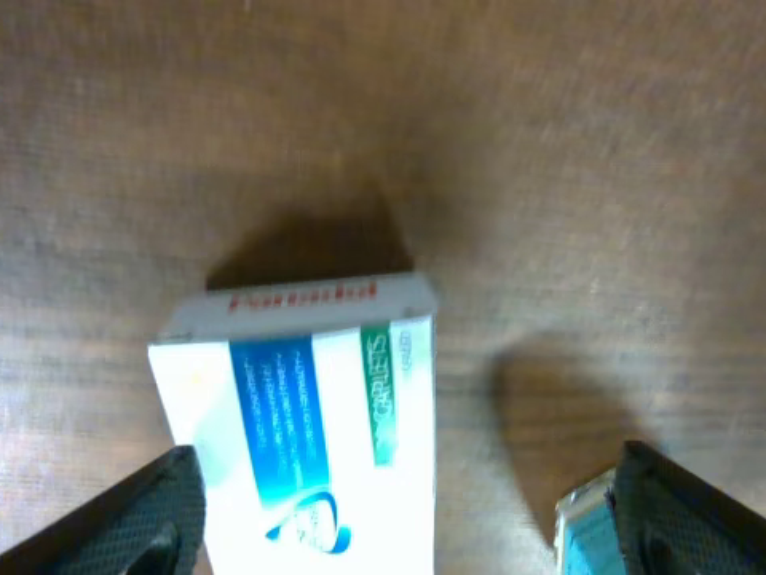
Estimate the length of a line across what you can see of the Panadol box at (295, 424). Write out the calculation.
True size ≈ 5.0 cm
Endpoints: (170, 426), (432, 423)
Size in pixels = √((432 - 170)² + (426 - 423)²) = 262 px
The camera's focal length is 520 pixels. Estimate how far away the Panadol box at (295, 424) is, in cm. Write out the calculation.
Depth = focal length × true size / size in pixels = 520 × 5.0 / 262 = 9.9 cm
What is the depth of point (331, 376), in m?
0.096
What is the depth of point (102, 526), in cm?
6.5
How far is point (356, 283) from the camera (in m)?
0.110
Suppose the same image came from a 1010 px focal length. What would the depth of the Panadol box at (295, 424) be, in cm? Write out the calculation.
Depth = focal length × true size / size in pixels = 1010 × 5.0 / 262 = 19.3 cm
